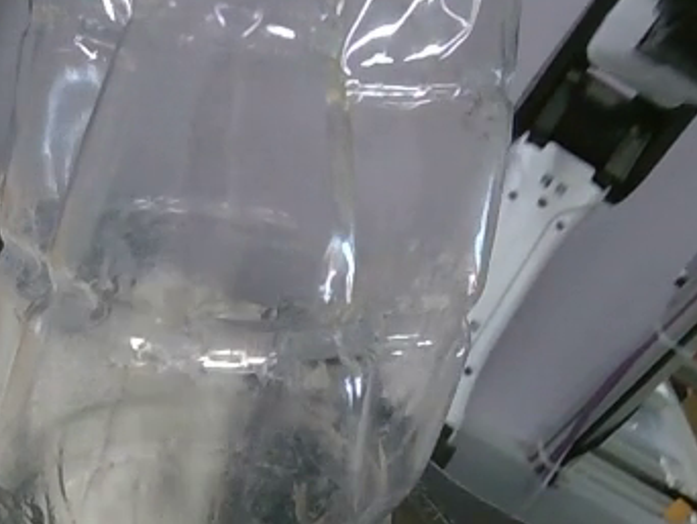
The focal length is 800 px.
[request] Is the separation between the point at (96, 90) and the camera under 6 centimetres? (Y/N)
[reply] N
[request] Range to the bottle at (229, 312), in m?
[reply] 0.096 metres
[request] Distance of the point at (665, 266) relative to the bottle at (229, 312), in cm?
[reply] 71.9 centimetres
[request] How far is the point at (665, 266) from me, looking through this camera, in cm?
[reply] 75.3 centimetres
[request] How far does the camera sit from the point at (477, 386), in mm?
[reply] 821 millimetres
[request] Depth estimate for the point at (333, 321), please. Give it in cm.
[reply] 10.1 centimetres
